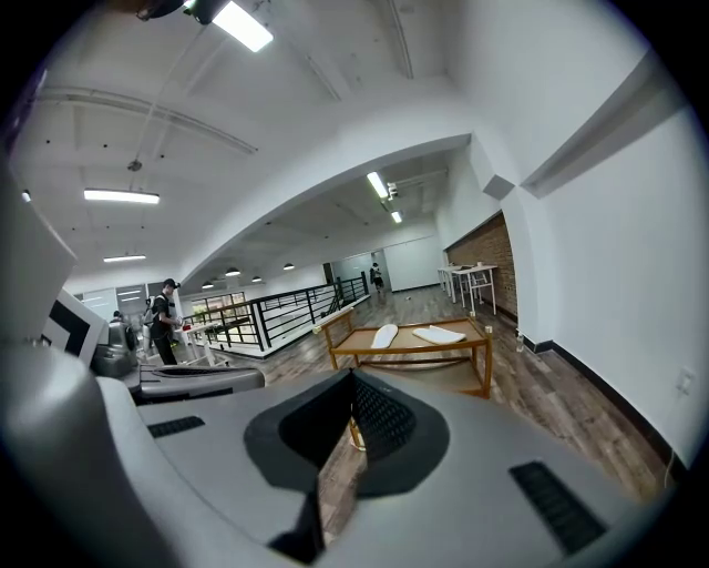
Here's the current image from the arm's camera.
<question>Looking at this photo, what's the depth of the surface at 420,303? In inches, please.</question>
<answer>It's about 162.7 in away.</answer>
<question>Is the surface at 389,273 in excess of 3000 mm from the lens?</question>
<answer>yes</answer>
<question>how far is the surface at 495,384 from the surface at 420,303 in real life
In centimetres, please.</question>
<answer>Approximately 330.4 cm.</answer>
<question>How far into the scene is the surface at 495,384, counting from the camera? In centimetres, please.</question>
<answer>It's 91.4 cm away.</answer>
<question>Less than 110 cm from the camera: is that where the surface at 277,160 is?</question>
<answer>no</answer>
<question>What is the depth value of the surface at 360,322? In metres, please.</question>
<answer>I'd say 3.723 m.</answer>
